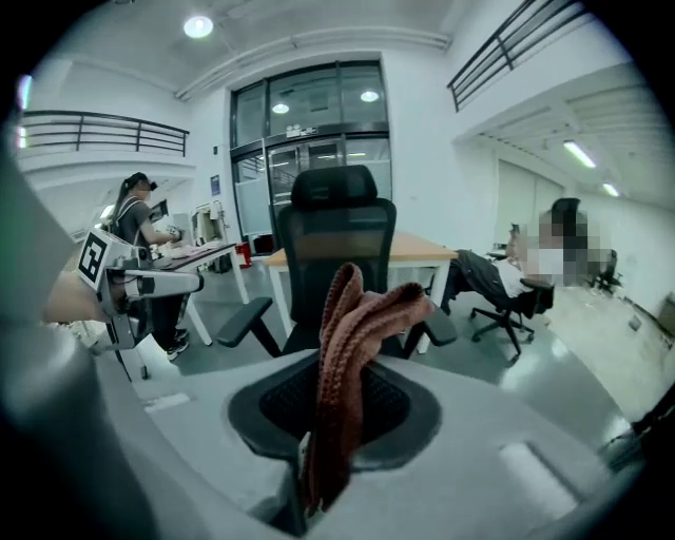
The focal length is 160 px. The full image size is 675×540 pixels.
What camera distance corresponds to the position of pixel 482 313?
1152 mm

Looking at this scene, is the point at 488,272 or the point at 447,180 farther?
the point at 447,180

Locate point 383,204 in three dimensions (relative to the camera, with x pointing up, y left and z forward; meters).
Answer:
(0.282, -0.177, 0.611)

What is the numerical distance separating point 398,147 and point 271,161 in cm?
245.7

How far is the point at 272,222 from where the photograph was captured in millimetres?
3179

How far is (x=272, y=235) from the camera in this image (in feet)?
10.848

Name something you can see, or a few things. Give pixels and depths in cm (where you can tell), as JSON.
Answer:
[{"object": "chair", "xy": [341, 259], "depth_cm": 66.6}, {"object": "reddish-brown knitted cloth", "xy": [353, 347]}]

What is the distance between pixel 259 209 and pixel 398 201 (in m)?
2.815

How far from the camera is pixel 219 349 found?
3.533 feet

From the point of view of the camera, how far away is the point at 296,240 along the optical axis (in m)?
0.661

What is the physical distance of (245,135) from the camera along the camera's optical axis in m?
2.555

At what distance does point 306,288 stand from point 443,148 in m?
3.388

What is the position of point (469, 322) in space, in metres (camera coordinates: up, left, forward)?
(-0.438, -1.161, 1.170)

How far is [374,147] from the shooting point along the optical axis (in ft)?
8.388

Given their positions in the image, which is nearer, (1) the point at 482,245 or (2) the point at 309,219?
(2) the point at 309,219

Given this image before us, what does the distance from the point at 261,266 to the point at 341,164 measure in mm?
2544

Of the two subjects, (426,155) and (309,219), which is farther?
(426,155)

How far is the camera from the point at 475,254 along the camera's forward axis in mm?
951
